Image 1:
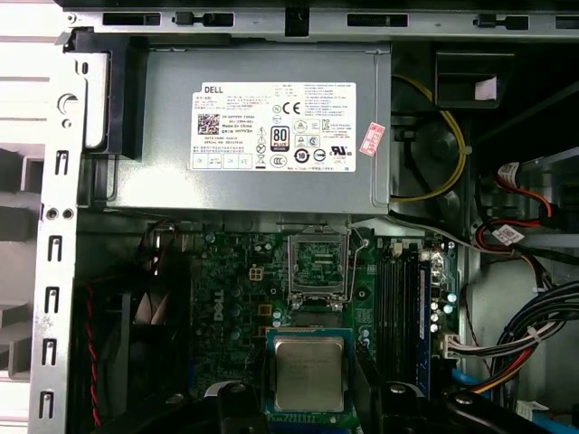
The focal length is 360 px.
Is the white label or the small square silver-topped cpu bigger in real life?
white label
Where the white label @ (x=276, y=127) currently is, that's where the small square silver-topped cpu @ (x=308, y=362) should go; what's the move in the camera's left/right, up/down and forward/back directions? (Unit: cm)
1 left, 10 up, 2 forward
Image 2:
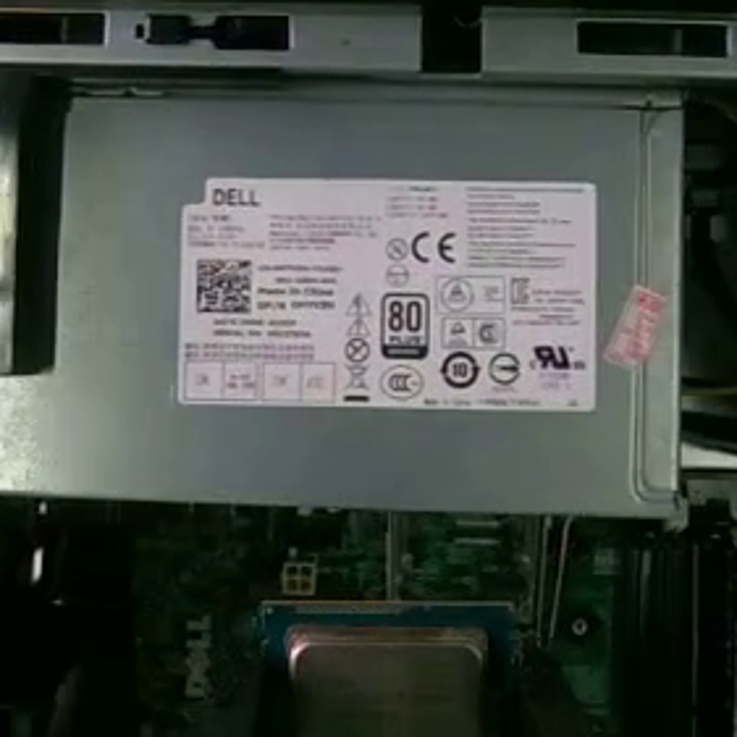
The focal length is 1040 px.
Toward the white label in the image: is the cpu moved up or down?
up
